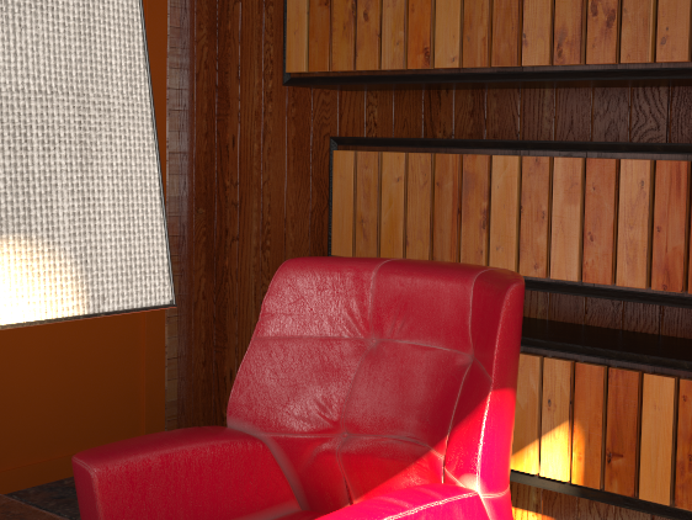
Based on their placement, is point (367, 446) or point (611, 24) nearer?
point (367, 446)

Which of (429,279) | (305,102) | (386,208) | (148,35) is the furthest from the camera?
(148,35)

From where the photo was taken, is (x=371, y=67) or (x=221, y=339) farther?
(x=221, y=339)

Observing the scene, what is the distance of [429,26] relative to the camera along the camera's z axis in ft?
9.69

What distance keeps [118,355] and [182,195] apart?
63cm

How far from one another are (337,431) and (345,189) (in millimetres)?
1186

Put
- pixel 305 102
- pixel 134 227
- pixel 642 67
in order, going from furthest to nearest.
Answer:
pixel 305 102, pixel 642 67, pixel 134 227

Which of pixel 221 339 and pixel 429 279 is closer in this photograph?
pixel 429 279

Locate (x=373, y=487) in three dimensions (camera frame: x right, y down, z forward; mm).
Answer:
(56, 445, 2159)

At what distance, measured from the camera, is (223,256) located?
404 centimetres

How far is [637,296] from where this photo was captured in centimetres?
262

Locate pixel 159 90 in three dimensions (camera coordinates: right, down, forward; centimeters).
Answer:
(-68, -62, 407)

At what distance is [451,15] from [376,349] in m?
1.13

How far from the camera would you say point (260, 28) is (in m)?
3.83

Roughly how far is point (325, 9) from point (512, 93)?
0.60 m

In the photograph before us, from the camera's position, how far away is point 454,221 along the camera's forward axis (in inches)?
116

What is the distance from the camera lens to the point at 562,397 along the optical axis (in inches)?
108

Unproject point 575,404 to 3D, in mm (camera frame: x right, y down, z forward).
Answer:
(579, 365, 2727)

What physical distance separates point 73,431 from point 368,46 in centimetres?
179

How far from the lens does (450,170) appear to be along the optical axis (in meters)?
2.94

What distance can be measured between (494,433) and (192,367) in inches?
100

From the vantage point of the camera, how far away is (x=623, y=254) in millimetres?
2607

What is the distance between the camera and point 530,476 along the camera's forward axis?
2.87 metres
